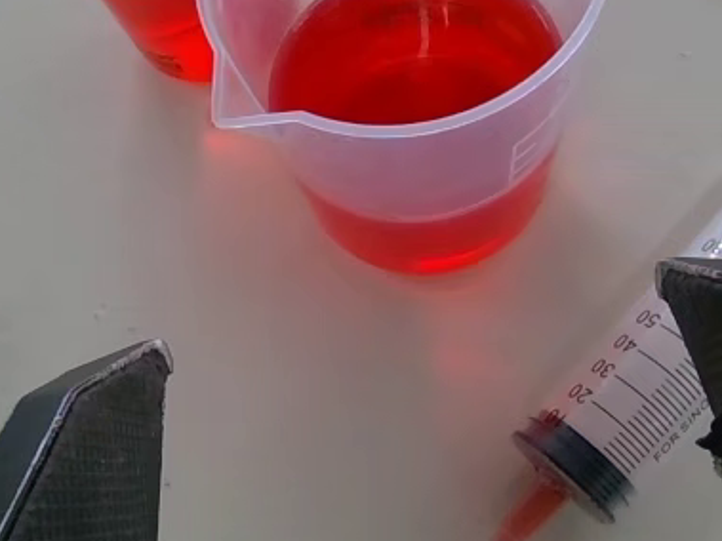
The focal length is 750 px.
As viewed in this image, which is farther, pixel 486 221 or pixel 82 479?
pixel 486 221

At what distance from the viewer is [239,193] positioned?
0.26 metres

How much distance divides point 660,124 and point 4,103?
0.24 meters

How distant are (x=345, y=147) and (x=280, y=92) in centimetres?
6.3

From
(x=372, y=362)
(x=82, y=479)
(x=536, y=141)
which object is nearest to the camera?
(x=82, y=479)

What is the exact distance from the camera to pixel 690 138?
0.24 m

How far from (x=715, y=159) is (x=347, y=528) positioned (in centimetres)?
16.2

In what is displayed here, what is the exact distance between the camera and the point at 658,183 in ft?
0.79

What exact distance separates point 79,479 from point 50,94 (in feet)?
0.81

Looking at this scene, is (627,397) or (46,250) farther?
(46,250)

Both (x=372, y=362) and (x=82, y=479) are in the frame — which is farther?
(x=372, y=362)

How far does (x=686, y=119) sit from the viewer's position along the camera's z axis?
0.25m

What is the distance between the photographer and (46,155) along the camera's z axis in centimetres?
27.7

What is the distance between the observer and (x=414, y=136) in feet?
0.49

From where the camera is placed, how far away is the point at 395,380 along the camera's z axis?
0.764ft

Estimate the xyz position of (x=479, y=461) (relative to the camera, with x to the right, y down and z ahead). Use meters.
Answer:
(0.035, 0.056, 0.221)

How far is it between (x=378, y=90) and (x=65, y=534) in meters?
0.18

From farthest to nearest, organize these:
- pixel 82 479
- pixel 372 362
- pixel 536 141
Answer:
pixel 372 362 > pixel 536 141 > pixel 82 479

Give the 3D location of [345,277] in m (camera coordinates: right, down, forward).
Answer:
(-0.005, 0.002, 0.247)

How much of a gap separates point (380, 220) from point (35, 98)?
164 mm

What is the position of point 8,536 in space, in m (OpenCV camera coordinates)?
(-0.028, 0.021, 0.059)

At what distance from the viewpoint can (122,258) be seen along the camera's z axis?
0.855ft

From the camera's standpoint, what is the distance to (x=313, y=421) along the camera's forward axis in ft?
0.76
